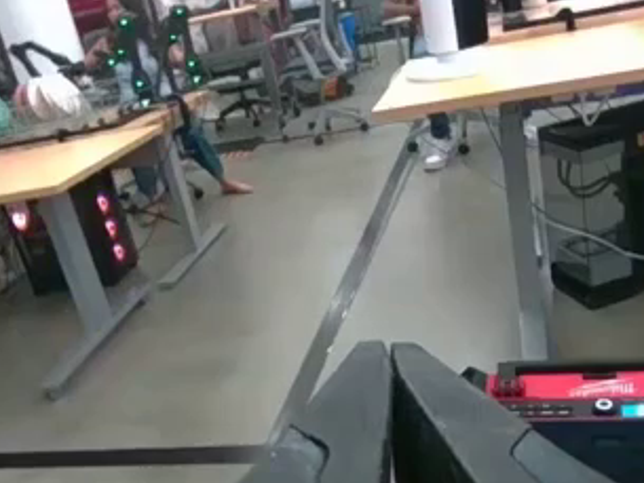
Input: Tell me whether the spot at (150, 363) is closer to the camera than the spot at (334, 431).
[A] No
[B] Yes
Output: [A]
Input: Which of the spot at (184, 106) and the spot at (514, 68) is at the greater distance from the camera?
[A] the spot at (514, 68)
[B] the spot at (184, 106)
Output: [B]
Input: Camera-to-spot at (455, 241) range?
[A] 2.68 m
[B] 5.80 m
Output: [A]
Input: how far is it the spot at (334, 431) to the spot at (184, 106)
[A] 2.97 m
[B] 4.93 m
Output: [A]
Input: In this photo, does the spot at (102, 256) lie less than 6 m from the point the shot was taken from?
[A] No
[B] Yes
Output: [B]
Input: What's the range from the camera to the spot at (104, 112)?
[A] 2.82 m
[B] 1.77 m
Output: [A]
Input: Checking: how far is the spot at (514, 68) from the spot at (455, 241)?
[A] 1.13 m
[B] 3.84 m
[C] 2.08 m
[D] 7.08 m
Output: [A]
